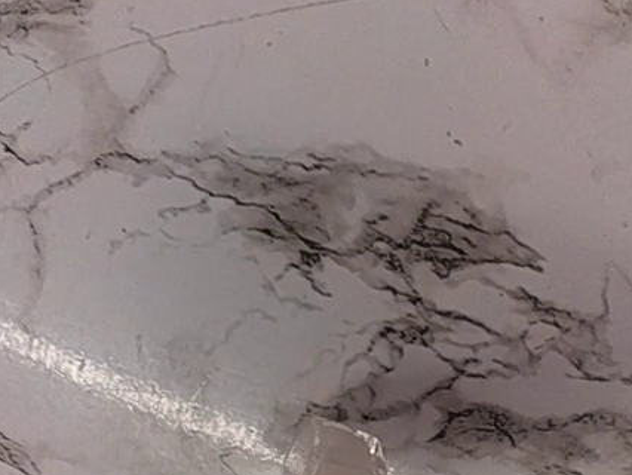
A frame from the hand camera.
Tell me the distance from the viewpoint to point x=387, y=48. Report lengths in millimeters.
141 mm

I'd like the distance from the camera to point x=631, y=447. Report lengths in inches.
5.3 in

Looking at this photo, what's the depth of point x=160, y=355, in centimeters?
14.5 cm

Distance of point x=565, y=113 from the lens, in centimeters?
13.7 cm

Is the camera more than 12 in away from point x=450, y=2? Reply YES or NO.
NO

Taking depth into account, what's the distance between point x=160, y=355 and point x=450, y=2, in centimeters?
13.7 cm

